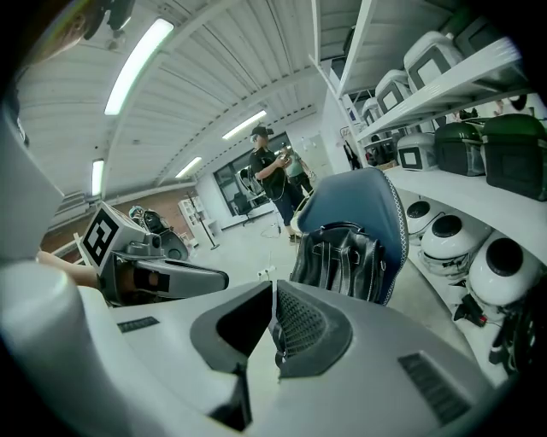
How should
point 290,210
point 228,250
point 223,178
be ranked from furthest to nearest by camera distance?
point 223,178
point 228,250
point 290,210

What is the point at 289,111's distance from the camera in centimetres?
335.3

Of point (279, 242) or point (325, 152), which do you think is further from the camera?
point (325, 152)

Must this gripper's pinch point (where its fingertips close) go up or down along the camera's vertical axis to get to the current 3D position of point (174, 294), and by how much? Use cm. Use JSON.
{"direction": "down", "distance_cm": 2.3}

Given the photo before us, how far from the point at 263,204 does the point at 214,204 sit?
2.025 meters

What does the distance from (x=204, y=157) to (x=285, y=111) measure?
3.068m

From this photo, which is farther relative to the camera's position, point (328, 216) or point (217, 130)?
point (217, 130)

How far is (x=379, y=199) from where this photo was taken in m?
0.295

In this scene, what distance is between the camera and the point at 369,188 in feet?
1.059

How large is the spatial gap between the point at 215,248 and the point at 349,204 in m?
3.563

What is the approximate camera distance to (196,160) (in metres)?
3.514

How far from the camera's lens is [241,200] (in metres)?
4.509

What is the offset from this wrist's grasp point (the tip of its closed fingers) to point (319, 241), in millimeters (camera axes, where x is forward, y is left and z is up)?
(255, -139, -16)

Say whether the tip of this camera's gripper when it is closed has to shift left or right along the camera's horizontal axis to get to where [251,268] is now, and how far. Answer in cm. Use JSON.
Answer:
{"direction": "left", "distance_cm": 30.5}

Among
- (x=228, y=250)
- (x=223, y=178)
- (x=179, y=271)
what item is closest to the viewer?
(x=179, y=271)

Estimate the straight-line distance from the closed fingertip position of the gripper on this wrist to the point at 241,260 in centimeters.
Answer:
216.1

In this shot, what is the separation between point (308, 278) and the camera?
0.344 metres

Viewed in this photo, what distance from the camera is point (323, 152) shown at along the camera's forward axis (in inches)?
141.61

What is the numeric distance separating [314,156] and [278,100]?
191.6cm

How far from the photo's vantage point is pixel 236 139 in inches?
152.18

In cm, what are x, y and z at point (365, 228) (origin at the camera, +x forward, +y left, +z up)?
(34.3, -27.7, -3.3)

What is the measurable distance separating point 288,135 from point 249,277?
13.941 ft

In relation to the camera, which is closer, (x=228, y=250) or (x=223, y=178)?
(x=228, y=250)

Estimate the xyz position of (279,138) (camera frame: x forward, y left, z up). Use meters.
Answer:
(4.080, -0.182, 2.747)

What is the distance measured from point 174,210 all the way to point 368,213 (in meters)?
5.357

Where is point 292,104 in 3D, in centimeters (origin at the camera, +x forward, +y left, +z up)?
(301.6, -54.8, 328.0)

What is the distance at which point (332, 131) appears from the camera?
3.440 meters
